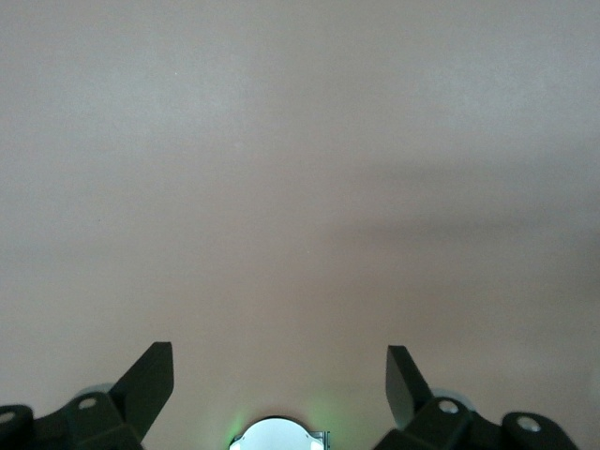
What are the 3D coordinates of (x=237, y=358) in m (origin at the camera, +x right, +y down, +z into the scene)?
(-0.120, 0.237, 0.664)

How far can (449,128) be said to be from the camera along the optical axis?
1.874 ft

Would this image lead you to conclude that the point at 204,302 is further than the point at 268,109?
Yes

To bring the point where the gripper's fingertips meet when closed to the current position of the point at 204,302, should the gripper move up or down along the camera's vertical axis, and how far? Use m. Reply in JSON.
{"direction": "down", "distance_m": 0.066}

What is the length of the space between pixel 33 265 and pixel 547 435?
745 millimetres

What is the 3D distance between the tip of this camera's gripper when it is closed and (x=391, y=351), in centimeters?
5.1

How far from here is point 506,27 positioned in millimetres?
537

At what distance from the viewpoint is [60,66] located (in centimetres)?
54.6

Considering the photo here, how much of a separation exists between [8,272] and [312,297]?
0.527 meters

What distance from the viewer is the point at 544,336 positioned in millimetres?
656

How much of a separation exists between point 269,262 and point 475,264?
0.355 metres

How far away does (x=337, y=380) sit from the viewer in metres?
0.676

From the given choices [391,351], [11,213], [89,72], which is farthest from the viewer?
[11,213]

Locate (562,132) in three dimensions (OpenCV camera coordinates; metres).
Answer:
(0.412, -0.154, 0.573)

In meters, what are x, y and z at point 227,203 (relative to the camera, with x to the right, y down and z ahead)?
(-0.124, -0.041, 0.597)

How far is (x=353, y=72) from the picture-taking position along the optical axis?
1.808 ft

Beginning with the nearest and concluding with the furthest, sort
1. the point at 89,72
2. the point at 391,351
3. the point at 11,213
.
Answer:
the point at 391,351 → the point at 89,72 → the point at 11,213

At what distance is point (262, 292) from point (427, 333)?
305 mm

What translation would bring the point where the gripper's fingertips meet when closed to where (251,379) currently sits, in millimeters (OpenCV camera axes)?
(-85, 217, 510)

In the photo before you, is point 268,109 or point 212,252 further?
point 212,252

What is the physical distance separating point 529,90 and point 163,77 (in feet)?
1.849

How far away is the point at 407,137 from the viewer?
1.884 feet

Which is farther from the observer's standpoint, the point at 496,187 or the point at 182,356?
the point at 182,356

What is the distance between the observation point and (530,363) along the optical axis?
0.669m

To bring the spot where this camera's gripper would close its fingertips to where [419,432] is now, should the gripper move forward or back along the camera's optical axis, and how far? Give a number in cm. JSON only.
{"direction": "back", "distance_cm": 7.0}

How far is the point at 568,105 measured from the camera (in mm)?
563

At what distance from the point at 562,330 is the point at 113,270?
806 mm
